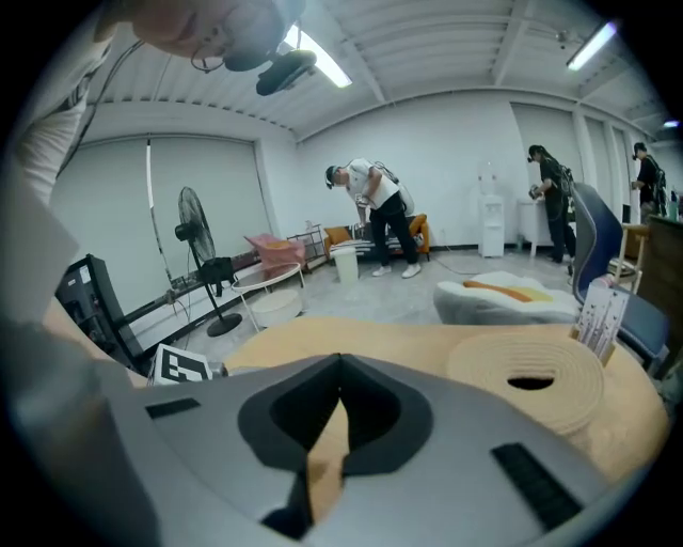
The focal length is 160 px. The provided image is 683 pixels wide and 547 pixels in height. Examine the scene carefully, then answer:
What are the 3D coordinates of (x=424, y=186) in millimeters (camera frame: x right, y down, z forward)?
(1305, -1451, 2318)

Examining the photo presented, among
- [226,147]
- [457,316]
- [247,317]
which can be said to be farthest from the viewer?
[226,147]

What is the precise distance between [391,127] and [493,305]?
3.122 m

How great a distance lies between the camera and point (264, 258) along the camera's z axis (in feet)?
6.824

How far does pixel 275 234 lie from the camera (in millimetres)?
2699

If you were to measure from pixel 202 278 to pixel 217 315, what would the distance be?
67.1 centimetres

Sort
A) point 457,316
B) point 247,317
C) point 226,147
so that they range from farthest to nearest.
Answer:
point 226,147, point 247,317, point 457,316

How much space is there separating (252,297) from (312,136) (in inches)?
129.85

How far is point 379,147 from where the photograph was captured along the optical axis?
2358mm

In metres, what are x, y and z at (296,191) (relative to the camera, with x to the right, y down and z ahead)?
(-0.976, -1.621, 2.893)

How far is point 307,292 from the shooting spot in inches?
76.25

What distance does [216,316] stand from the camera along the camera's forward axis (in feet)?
5.474

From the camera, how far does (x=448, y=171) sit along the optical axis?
2.061 meters

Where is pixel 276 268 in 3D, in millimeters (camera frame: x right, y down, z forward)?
(-644, -48, 1436)

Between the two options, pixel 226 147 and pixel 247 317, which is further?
pixel 226 147

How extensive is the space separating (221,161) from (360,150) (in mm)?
2333

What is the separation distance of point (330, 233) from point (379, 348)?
100.58 inches

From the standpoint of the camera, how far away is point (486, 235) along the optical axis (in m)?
1.735

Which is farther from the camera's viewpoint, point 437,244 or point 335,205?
point 335,205

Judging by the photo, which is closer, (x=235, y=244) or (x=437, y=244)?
(x=235, y=244)

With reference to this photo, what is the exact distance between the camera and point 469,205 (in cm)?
211.0

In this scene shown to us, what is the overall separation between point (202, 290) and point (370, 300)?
2.000 m

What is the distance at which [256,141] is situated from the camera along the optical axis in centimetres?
213.4
